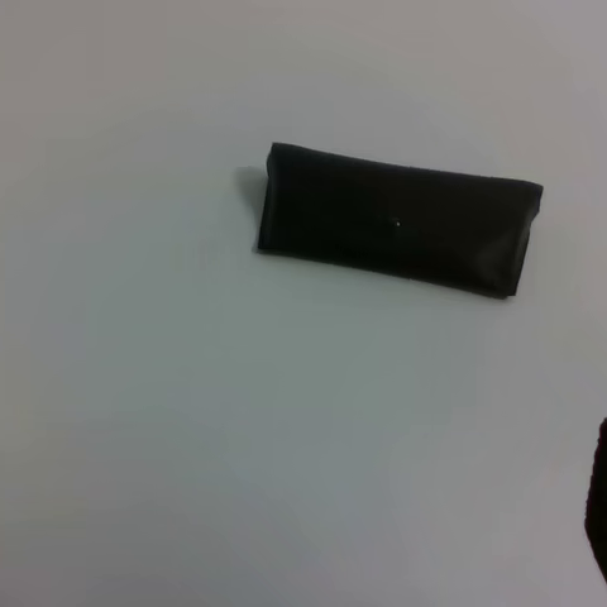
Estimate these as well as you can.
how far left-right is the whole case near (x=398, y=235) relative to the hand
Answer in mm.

right: 92 millimeters

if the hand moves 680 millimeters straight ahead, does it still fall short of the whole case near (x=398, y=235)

nope

